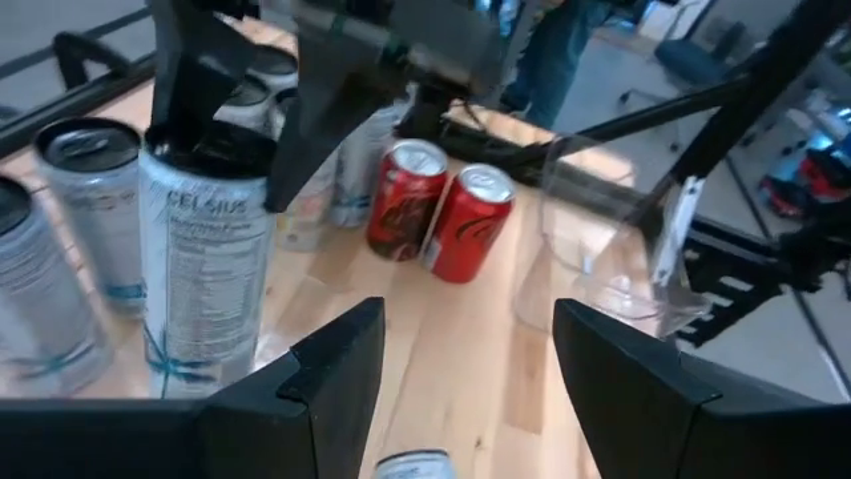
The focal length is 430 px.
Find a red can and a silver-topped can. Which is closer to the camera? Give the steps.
Red can: at (412, 172), depth ~ 39.1 cm
Silver-topped can: at (55, 345), depth ~ 26.7 cm
Depths: 26.7 < 39.1
Answer: silver-topped can
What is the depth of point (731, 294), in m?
0.71
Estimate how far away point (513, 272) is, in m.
0.51
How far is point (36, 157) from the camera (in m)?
0.24
